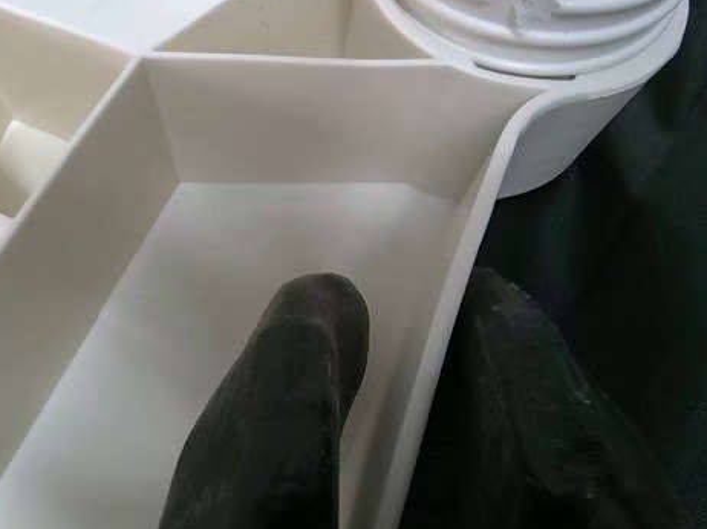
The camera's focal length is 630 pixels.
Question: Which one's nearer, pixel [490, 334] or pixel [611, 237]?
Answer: pixel [490, 334]

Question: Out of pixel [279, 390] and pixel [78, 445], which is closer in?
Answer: pixel [279, 390]

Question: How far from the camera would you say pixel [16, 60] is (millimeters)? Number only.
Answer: 127

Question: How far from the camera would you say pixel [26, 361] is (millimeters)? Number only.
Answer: 105

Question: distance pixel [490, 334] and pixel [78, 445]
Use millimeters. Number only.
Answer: 84

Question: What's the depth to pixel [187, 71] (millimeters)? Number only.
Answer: 111

